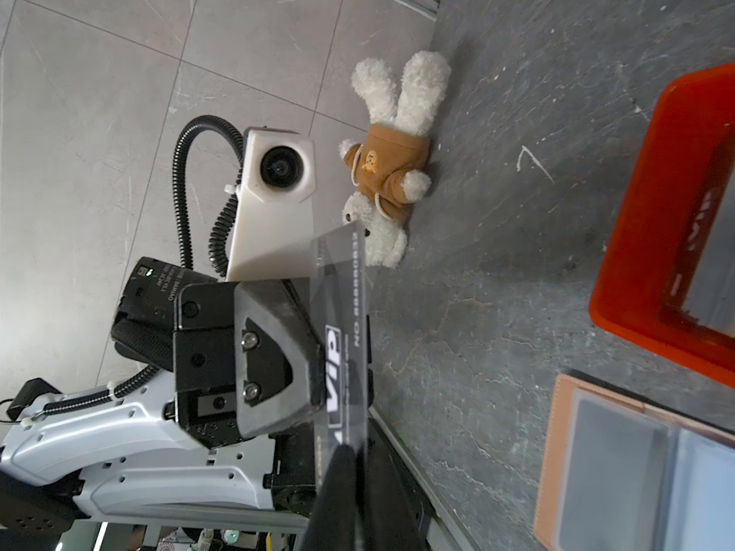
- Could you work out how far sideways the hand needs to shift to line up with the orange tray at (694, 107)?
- 18 cm to the right.
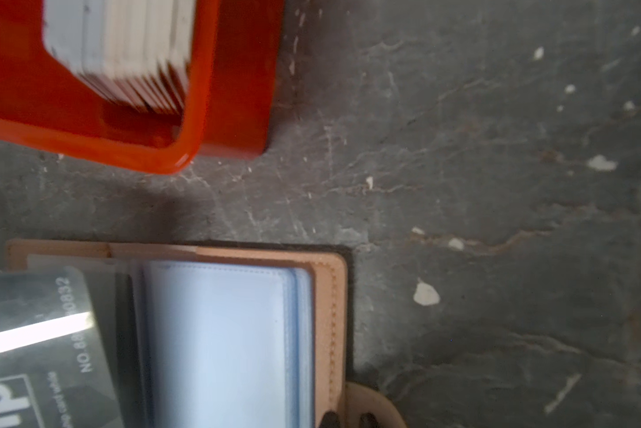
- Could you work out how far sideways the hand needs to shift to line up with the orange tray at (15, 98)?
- 11 cm to the left.
